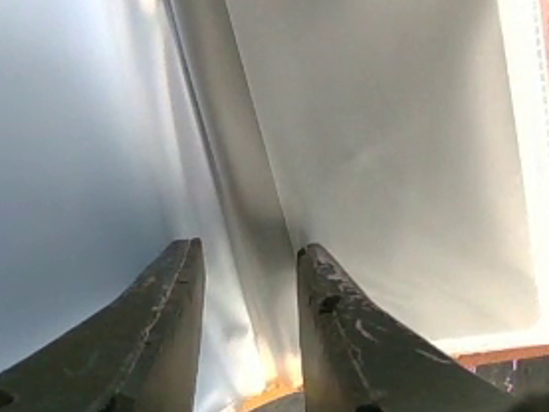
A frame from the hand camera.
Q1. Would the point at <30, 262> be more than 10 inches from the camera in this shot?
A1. No.

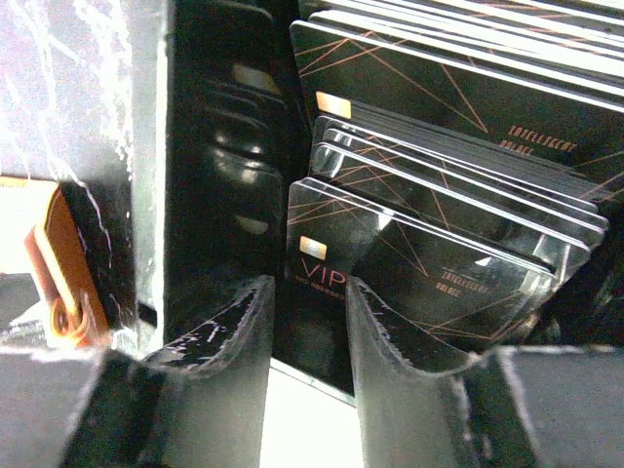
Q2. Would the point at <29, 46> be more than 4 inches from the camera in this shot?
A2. Yes.

